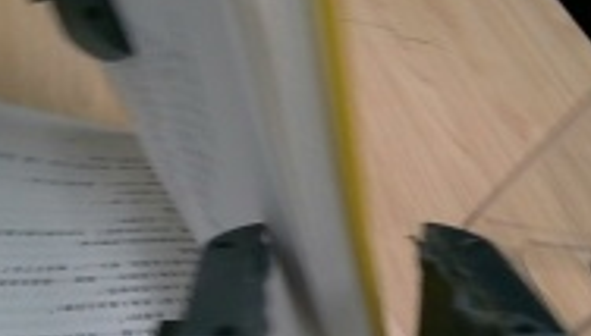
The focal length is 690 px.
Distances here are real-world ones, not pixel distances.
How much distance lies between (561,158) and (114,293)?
200mm

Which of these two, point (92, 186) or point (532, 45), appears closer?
point (92, 186)

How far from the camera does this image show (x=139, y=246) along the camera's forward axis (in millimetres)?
267

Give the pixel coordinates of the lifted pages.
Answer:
(253, 45)

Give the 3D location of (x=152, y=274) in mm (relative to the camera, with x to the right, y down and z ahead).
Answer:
(-55, 41, 260)

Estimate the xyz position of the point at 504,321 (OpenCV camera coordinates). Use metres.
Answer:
(0.024, 0.018, 0.077)

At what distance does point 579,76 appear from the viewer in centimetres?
57.3

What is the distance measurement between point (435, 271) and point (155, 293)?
0.587ft

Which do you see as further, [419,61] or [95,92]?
[419,61]

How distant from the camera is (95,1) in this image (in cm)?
15.3

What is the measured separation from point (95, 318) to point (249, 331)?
0.179 meters

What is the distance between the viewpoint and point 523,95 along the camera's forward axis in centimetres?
50.4

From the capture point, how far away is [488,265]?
0.092 meters

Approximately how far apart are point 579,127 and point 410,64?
185 mm

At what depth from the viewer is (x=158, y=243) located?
10.72 inches

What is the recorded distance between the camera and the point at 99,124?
0.306 metres

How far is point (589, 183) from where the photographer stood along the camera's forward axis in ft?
1.064

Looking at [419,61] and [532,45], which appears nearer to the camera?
[419,61]
